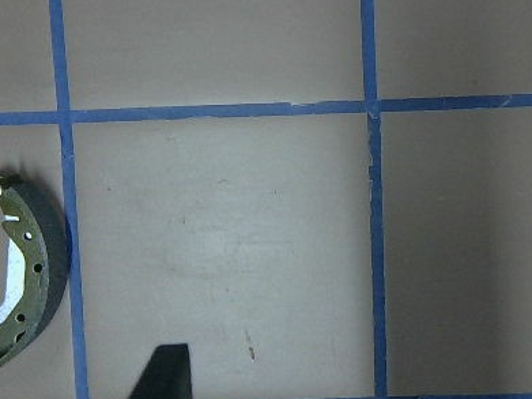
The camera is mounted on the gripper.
In the approach direction, what's the distance between the fingertips and the brake shoe at (23,270) in mm? Leave out the unit.
Answer:
319
Give me the side offset to the brake shoe at (23,270), measured from the fingertips. In mm, please. Leave out the unit. Use signs: + is right.
Answer:
-253
